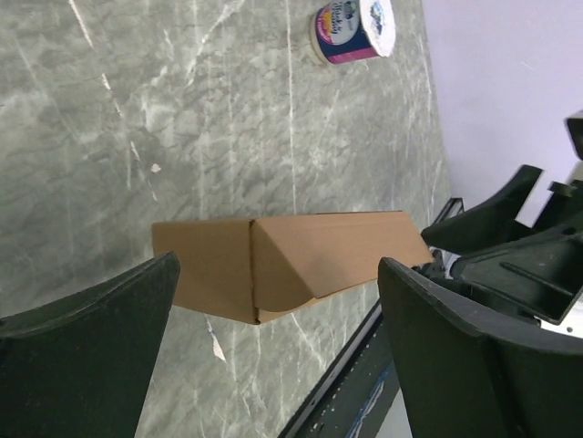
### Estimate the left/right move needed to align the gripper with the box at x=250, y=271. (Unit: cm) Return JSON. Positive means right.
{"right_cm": -1.4}

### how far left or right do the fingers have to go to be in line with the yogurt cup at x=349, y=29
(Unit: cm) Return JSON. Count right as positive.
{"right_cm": 5.7}

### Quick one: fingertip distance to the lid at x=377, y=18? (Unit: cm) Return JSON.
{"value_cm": 29.2}

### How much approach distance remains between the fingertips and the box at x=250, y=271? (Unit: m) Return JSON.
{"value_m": 0.009}

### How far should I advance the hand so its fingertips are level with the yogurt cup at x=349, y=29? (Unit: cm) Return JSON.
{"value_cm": 26.2}

